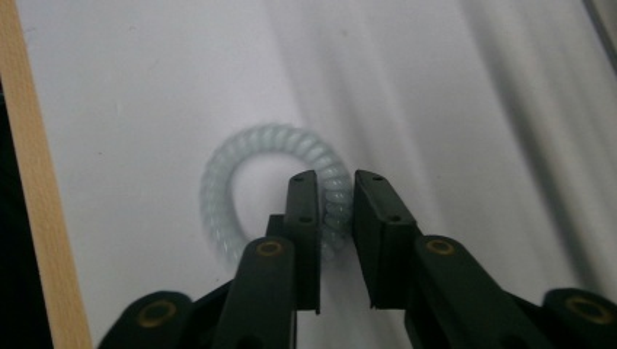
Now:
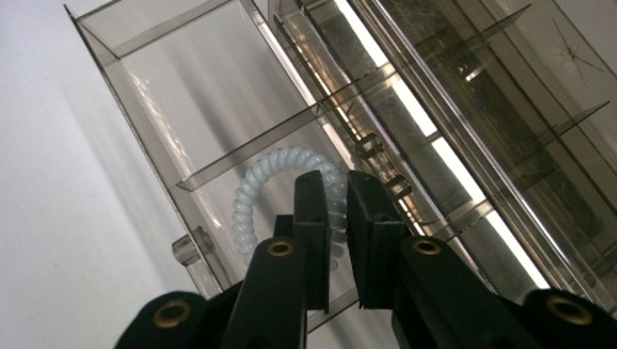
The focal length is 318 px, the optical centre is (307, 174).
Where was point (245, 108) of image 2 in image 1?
[567, 75]
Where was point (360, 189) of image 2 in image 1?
on the gripper
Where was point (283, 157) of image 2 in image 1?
moved
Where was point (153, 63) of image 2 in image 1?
out of view
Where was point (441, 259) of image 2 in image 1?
on the gripper
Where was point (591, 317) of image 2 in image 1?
on the gripper
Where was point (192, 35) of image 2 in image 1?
out of view
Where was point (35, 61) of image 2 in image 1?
out of view
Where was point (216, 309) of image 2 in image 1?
on the gripper
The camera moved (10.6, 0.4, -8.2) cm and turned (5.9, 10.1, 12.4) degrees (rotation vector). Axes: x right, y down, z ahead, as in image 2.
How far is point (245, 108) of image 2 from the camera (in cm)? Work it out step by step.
Match in image 1: (567, 75)
Lens distortion: small
Corrected for the turn = (567, 75) rotated by (-5.9, -10.1, -12.4) degrees = (459, 78)
Parallax in x = 459 - 245 = 214 px
Pixels from centre = 459 - 307 = 152 px
Depth = (focal length × move right - pixels from centre × move ahead) / parallax = (318 × 10.6 - 152 × (-8.2)) / 214 = (3370.8 - (-1246.4)) / 214 = 4617.2 / 214 = 21.6 cm
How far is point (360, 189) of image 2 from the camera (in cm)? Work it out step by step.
Match in image 1: it moves with the camera, so can't triangulate
Estimated depth ≈ 9.0 cm
